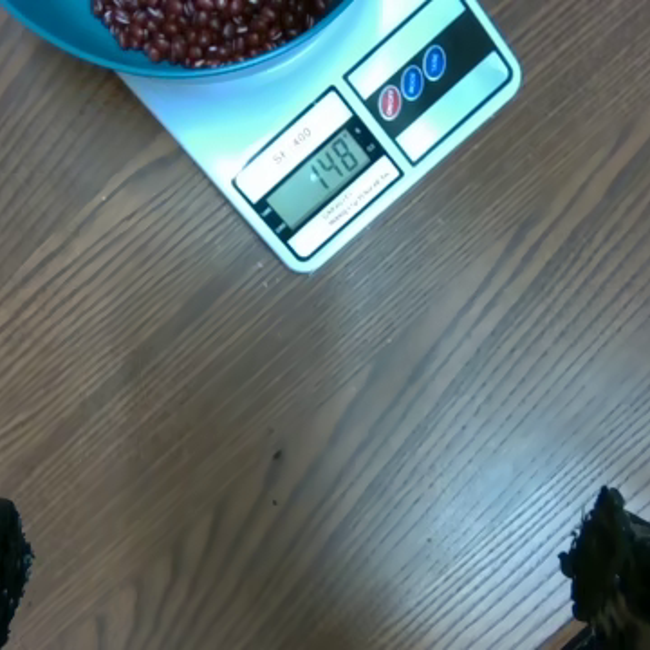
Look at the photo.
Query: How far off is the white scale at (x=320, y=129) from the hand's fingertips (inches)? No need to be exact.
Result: Close to 9 in.
